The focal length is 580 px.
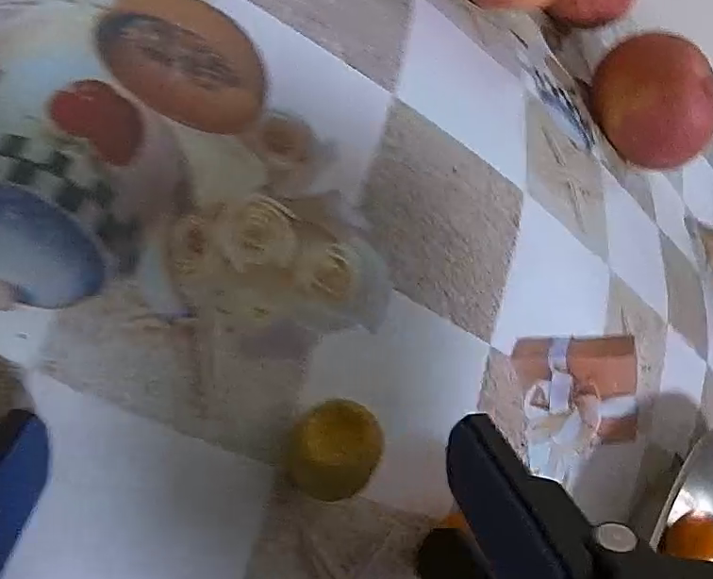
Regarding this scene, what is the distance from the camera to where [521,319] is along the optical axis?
0.688ft

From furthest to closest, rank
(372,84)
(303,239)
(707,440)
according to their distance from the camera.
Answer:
(707,440), (372,84), (303,239)

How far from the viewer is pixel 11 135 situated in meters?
0.12

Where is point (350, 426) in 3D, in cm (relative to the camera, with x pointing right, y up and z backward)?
(-0.1, -3.3, -13.8)

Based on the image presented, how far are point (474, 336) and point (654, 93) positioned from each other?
0.581 feet

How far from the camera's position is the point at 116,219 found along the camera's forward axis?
13.0 cm

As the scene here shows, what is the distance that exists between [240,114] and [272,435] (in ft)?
0.29

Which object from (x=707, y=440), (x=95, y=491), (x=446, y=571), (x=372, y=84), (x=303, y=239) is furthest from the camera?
(x=707, y=440)

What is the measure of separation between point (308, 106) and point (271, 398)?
8.7cm

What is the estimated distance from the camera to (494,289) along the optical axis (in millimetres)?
203

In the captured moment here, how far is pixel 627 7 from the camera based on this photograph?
0.28 meters

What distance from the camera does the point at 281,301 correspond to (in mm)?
153

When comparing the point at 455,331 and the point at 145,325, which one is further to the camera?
the point at 455,331

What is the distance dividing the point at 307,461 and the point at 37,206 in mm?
87

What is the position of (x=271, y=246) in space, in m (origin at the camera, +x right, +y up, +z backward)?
(-0.023, 0.011, -0.154)

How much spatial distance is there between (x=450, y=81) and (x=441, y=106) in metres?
0.01

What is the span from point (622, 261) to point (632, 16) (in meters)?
0.24

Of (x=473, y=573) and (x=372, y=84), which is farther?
(x=372, y=84)

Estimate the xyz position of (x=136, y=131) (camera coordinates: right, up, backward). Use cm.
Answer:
(-5.5, 4.0, -13.6)

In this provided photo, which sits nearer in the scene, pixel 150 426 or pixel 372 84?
pixel 150 426

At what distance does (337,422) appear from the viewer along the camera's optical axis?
137 millimetres

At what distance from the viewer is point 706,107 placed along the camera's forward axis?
26.7 centimetres

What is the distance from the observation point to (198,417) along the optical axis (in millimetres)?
134
